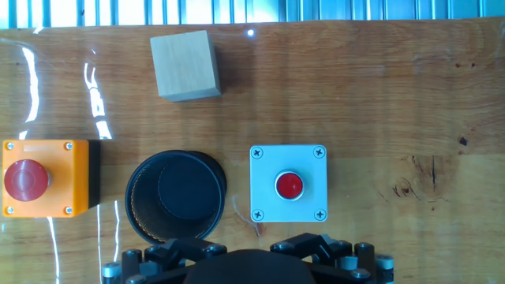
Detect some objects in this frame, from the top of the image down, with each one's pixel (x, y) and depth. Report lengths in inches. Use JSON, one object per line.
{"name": "wooden block", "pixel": [185, 64], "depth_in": 14.3}
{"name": "orange box with red button", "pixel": [51, 178], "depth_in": 13.9}
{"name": "white box with red button", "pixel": [288, 183], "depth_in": 12.9}
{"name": "black cup", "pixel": [173, 194], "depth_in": 16.4}

